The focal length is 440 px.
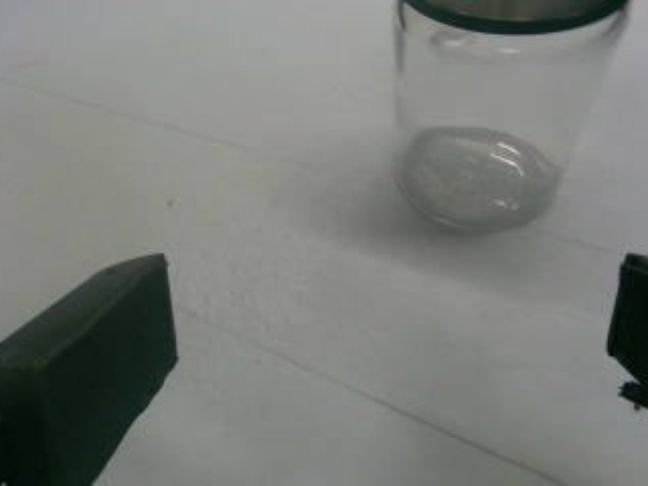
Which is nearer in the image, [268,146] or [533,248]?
[533,248]

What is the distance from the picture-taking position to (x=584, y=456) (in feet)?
0.432

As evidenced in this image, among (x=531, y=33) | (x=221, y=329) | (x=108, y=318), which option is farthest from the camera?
(x=221, y=329)

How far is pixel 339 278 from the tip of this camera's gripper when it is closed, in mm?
73

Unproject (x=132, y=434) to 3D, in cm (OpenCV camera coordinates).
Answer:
(-6.7, 6.7, 15.7)

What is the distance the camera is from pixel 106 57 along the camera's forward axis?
32.2 cm

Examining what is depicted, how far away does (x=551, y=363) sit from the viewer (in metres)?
0.150

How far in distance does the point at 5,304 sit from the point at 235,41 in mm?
217

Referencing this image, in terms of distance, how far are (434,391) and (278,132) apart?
0.160 metres

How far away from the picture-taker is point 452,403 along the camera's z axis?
14.7 centimetres

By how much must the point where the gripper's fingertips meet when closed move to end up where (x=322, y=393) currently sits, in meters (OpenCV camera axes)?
(-0.016, 0.047, 0.044)

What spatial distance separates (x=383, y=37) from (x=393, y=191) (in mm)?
139

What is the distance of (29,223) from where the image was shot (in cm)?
22.9

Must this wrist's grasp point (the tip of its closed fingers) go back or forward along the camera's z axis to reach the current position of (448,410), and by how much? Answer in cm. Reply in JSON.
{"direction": "forward", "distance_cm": 3.4}

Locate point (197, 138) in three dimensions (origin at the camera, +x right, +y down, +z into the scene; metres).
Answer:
(-0.071, -0.059, 0.252)

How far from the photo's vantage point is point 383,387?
0.154m

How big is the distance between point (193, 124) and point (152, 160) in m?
0.033

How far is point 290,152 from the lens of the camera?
0.234m

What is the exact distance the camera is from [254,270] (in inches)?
7.55

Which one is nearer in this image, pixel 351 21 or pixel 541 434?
pixel 541 434

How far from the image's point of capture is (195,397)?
16.2 cm

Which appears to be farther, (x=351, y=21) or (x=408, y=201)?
(x=351, y=21)

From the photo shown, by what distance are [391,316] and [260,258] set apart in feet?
0.209

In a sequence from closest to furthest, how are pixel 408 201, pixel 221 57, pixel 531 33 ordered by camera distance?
pixel 531 33 → pixel 408 201 → pixel 221 57

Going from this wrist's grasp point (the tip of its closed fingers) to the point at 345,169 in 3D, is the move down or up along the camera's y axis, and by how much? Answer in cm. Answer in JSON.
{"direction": "up", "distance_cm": 4.4}

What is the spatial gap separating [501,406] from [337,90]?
0.194 metres

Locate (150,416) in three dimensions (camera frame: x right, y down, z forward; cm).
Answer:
(-6.1, 6.2, 16.0)
